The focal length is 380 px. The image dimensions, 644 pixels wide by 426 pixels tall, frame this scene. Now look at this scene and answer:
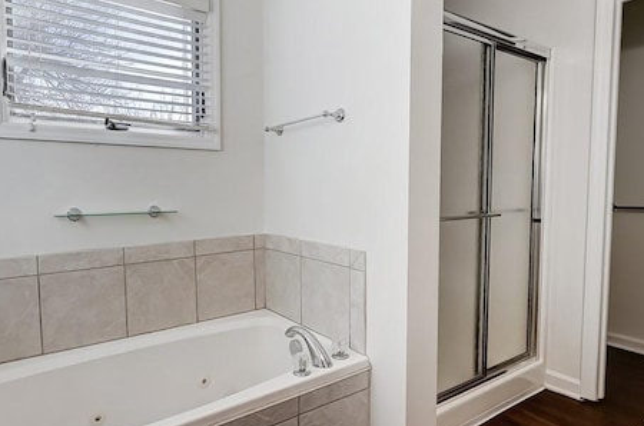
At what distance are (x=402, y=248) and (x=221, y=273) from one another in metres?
1.05

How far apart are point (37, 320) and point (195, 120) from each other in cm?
119

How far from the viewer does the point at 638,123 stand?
2.95 meters

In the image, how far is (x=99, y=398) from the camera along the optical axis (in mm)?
1560

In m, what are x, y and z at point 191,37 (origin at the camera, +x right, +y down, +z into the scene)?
(-0.69, -0.91, 1.92)

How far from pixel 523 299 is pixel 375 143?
5.00 ft

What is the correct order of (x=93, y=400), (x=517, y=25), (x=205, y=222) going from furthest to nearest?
(x=517, y=25) → (x=205, y=222) → (x=93, y=400)

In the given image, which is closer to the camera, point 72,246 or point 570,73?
point 72,246

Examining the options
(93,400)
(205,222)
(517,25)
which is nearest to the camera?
(93,400)

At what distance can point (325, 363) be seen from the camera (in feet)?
4.93

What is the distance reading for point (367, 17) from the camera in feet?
5.12

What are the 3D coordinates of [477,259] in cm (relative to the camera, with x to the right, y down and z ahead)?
(82, 25, 221)

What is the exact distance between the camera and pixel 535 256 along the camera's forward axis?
243 cm

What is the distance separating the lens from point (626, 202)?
3.02 meters

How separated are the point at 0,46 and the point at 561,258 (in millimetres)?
2939

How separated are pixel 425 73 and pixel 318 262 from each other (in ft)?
3.03

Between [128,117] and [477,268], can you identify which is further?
[477,268]

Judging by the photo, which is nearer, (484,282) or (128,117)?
(128,117)

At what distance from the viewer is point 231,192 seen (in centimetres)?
209

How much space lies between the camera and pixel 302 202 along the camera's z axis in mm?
1949

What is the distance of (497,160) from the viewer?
224cm

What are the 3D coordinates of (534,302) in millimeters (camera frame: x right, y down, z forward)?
(1215, 522, 2433)

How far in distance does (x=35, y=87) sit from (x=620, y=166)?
12.0 feet
